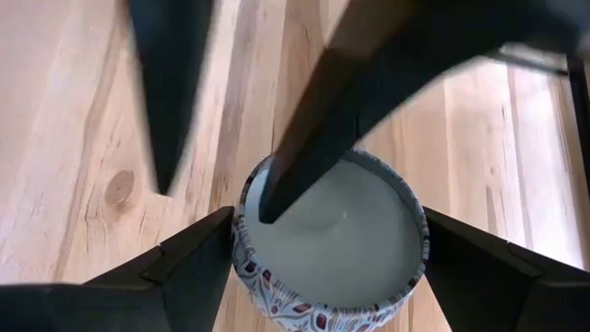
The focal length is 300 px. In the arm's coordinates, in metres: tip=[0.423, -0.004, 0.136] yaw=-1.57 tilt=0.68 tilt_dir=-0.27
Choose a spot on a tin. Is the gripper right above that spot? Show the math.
Tin: at (341, 230)
Going straight down, the gripper lands at: (330, 217)
Error right in the image ≈ -0.002 m
Error up in the image ≈ -0.006 m
Image right, in the arm's axes = (cos(yaw), sin(yaw)) = (cos(-1.57), sin(-1.57)) = (0.001, -1.000)
Image up, in the arm's axes = (-sin(yaw), cos(yaw)) = (1.000, 0.001)
Move = error right · image right + error up · image up = -0.002 · (0.001, -1.000) + (-0.006) · (1.000, 0.001) = (-0.006, 0.002) m
Target = tip + move = (0.423, -0.004) + (-0.006, 0.002) = (0.417, -0.002) m
Length of the move = √((-0.006)² + 0.002²) = 0.006 m
Lined up (within 0.02 m)? 0.006 < 0.02, so yes
